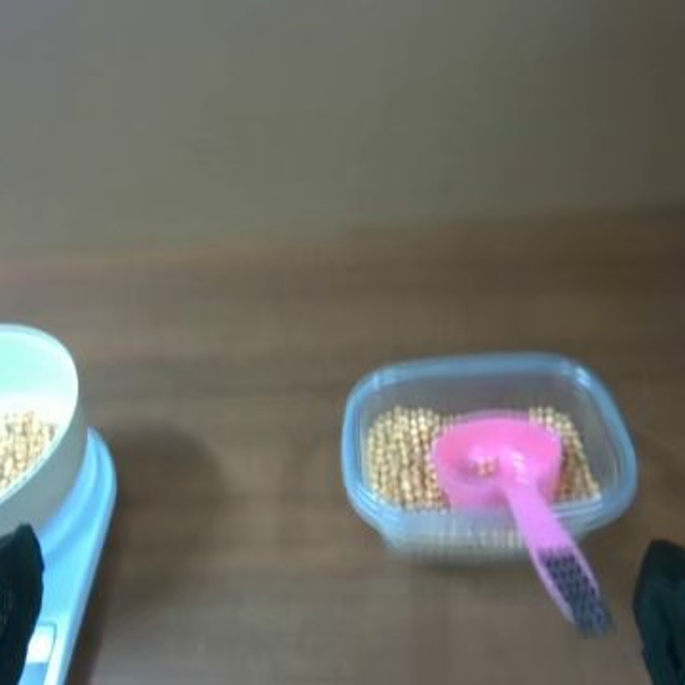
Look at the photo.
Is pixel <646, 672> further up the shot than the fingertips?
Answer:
no
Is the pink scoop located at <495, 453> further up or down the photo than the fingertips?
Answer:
up
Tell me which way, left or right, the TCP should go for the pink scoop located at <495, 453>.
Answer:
right
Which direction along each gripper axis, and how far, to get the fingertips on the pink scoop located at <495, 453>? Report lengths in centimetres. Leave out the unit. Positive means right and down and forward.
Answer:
[9.5, 15.2, 24.9]
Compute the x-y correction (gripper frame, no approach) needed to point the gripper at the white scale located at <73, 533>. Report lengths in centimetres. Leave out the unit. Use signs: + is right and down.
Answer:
[-16.6, 19.3]
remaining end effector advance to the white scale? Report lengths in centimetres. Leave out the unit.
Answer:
22.1
